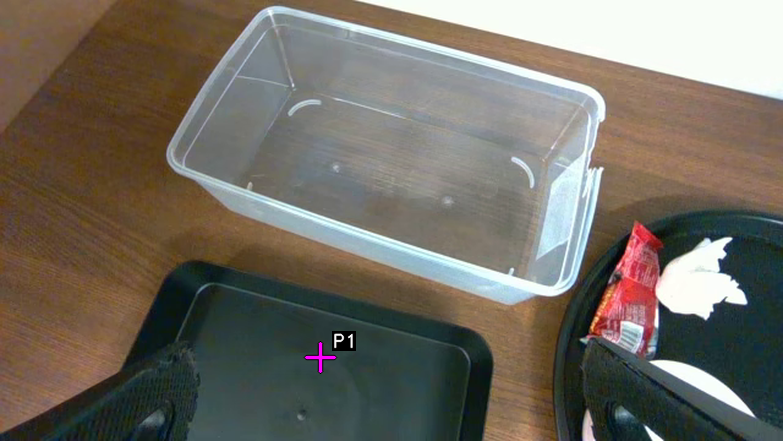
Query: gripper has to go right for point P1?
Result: No
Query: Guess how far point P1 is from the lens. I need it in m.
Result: Maybe 0.333m.
